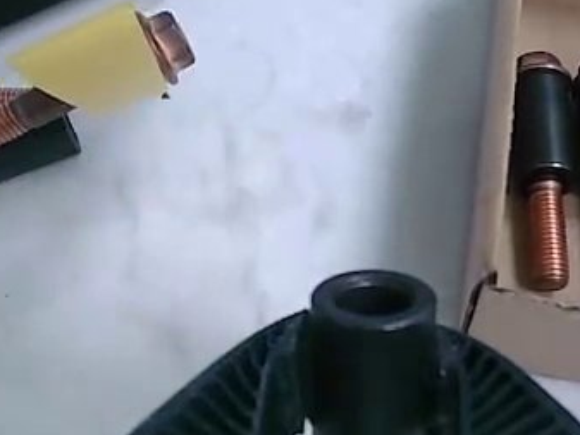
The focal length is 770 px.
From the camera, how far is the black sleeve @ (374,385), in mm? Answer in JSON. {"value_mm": 116}
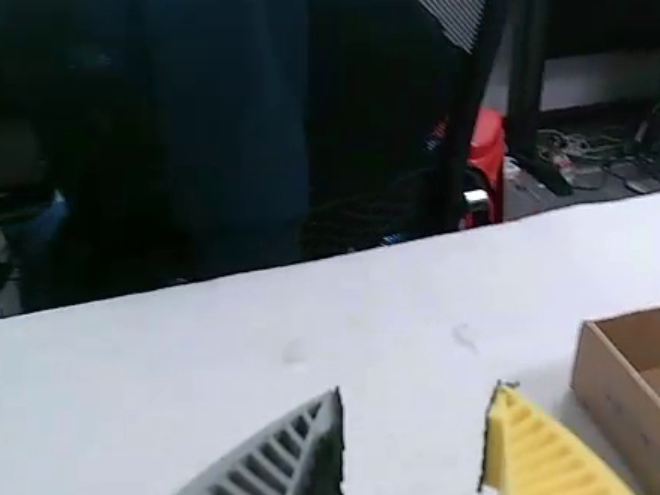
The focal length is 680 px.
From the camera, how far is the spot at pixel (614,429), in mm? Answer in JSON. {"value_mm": 417}
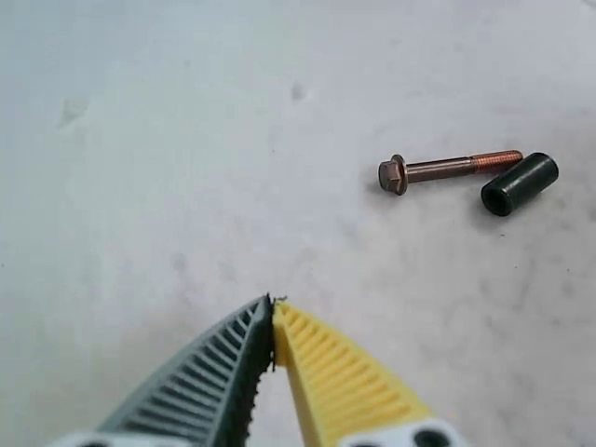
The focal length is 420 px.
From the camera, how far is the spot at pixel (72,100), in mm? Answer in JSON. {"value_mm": 274}
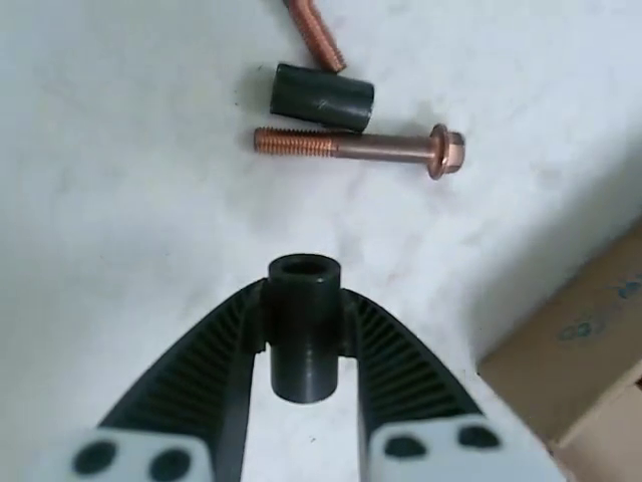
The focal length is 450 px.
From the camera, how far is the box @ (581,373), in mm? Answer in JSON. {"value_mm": 149}
